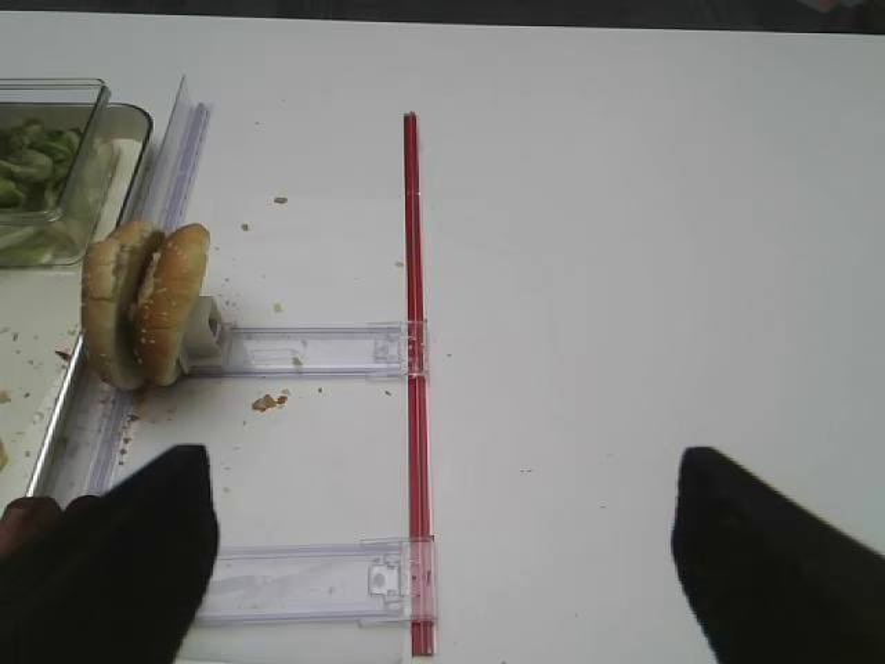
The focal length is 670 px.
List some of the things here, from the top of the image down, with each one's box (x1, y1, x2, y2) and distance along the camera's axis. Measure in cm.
clear plastic rail: [141, 77, 210, 232]; 49.7 cm
clear plastic container: [0, 79, 118, 267]; 45.0 cm
metal tray: [0, 104, 153, 504]; 39.7 cm
red strip: [404, 112, 434, 656]; 31.5 cm
green vegetable: [10, 119, 44, 152]; 46.2 cm
green vegetable: [61, 129, 82, 154]; 47.0 cm
green vegetable: [30, 137, 73, 162]; 45.4 cm
green vegetable: [0, 148, 53, 184]; 43.6 cm
green vegetable: [50, 160, 72, 184]; 44.9 cm
green vegetable: [0, 178, 26, 210]; 42.7 cm
green vegetable: [43, 187, 59, 209]; 43.5 cm
bread bun: [82, 221, 163, 390]; 32.4 cm
bread bun: [134, 224, 210, 386]; 33.0 cm
clear plastic rail: [189, 322, 426, 379]; 40.9 cm
clear plastic rail: [198, 540, 436, 625]; 32.8 cm

